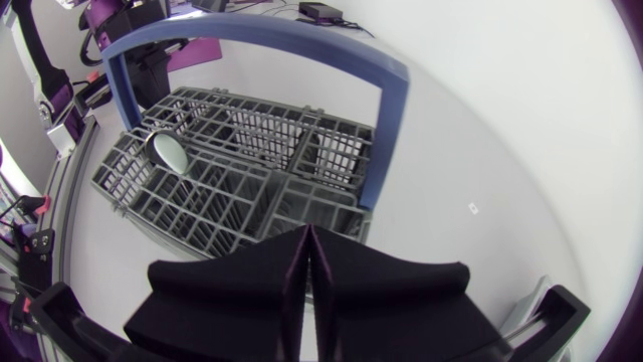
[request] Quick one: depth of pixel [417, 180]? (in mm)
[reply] Roughly 316 millimeters.
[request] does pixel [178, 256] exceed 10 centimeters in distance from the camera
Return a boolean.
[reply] True
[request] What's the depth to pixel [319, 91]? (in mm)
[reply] Roughly 442 millimeters.
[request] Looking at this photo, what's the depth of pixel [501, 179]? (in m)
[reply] Roughly 0.339 meters.
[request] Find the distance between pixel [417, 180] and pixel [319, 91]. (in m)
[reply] Roughly 0.257 meters.
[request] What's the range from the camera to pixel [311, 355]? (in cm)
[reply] Roughly 16.5 centimeters.
